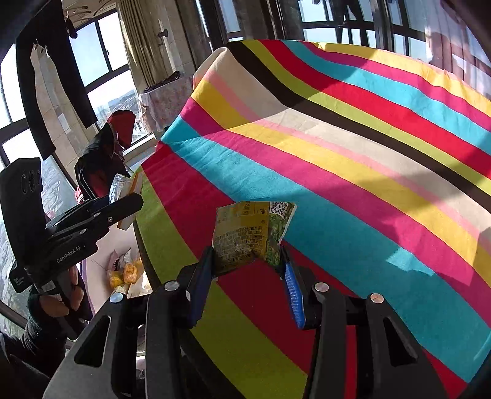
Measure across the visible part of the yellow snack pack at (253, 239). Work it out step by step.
Real size: about 4.1 cm
Edges: (212, 239), (280, 239)
Size in the image = 280 - 212 = 68 px
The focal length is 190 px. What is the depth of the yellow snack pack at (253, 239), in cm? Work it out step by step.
Depth = focal length * real size / size in the image = 190 * 4.1 / 68 = 11.5 cm
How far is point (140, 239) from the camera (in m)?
0.198
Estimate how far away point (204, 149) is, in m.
0.314
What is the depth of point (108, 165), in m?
0.654
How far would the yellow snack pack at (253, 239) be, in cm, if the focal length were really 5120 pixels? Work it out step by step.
Depth = focal length * real size / size in the image = 5120 * 4.1 / 68 = 308.7 cm
